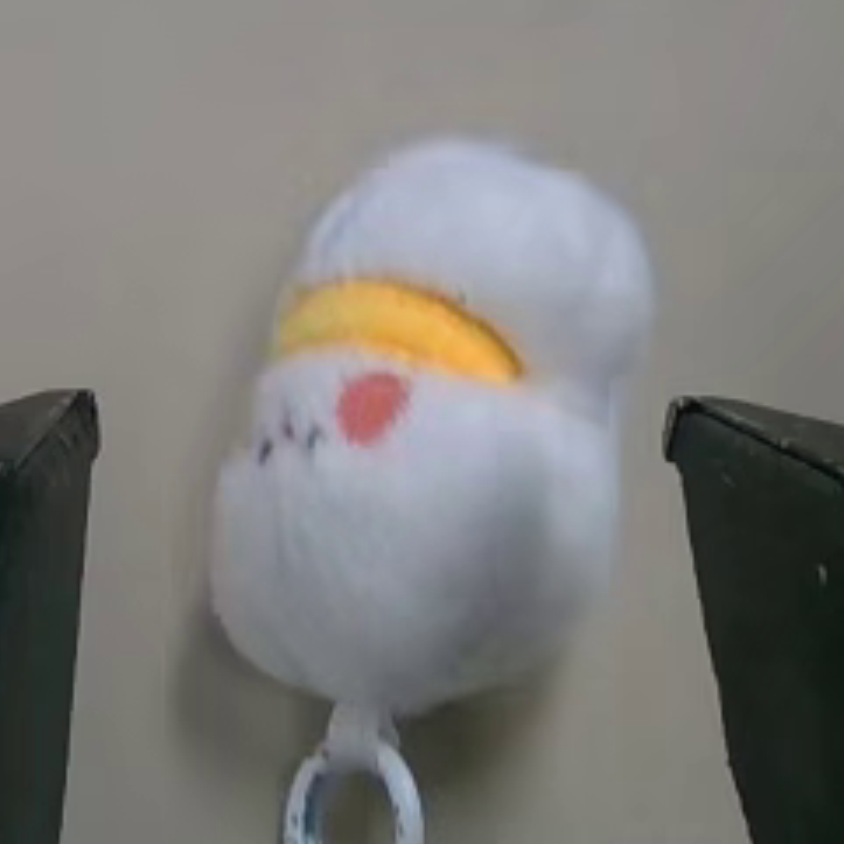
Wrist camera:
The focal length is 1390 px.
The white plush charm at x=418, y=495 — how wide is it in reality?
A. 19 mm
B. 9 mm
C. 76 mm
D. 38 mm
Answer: D
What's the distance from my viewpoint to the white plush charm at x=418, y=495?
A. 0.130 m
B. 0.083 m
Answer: A
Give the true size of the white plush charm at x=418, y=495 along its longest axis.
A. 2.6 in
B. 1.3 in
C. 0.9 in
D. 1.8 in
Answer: A
